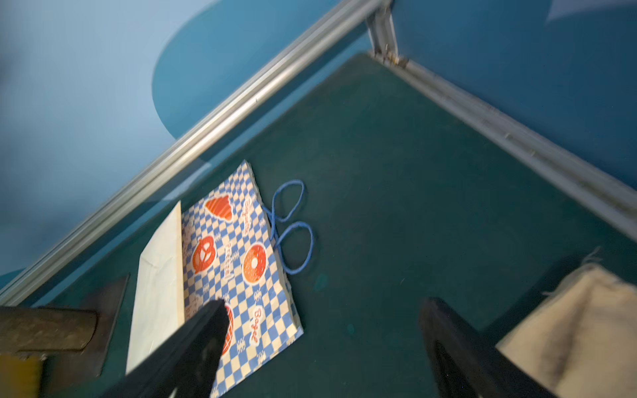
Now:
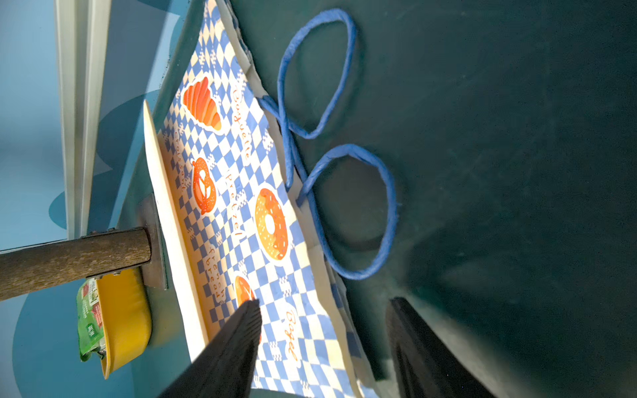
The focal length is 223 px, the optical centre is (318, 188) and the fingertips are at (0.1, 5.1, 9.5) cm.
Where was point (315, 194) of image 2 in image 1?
[281, 245]
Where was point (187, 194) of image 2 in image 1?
[186, 261]
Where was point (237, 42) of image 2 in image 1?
[253, 182]
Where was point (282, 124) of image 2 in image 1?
[272, 216]
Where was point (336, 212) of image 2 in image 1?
[290, 251]
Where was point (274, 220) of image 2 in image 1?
[258, 259]
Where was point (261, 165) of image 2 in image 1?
[255, 233]
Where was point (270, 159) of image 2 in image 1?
[262, 230]
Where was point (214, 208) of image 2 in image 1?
[209, 266]
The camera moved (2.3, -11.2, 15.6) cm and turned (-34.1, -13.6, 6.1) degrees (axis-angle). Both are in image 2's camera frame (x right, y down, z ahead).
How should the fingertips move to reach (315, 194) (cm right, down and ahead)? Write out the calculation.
Same point in image 1: (281, 245)
Lens distortion: small, but non-square pixels can throw off triangulation
Depth ≈ 12.9 cm
Right of the camera = (x - centre x) · depth / focal length = (315 - 318) · 12.9 / 223 = -0.2 cm
Down from the camera = (y - centre y) · depth / focal length = (194 - 188) · 12.9 / 223 = 0.3 cm
Offset = (right, down, depth) - fingertips = (-0.2, 0.3, 12.9) - (0.1, 5.1, 9.5) = (-0.3, -4.8, 3.4) cm
Is that point where the fingertips would close? no
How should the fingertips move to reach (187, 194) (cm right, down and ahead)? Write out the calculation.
Same point in image 1: (186, 261)
Lens distortion: small
With the camera's turn undone = (186, 261) rotated by (34.1, 13.6, -6.1) degrees = (253, 133)
Shift in x = 253 - 187 = 66 px
Pixels from centre = 253 - 318 = -65 px
Depth = (focal length · move right - pixels from centre · move ahead) / shift = (223 · 2.3 - (-65) · 15.6) / 66 = (512.9 - (-1014)) / 66 = 1526.9 / 66 = 23.1 cm
Right of the camera = (x - centre x) · depth / focal length = (187 - 318) · 23.1 / 223 = -13.6 cm
Down from the camera = (y - centre y) · depth / focal length = (194 - 188) · 23.1 / 223 = 0.6 cm
Offset = (right, down, depth) - fingertips = (-13.6, 0.6, 23.1) - (0.1, 5.1, 9.5) = (-13.7, -4.5, 13.6) cm
Is that point where the fingertips would close? no
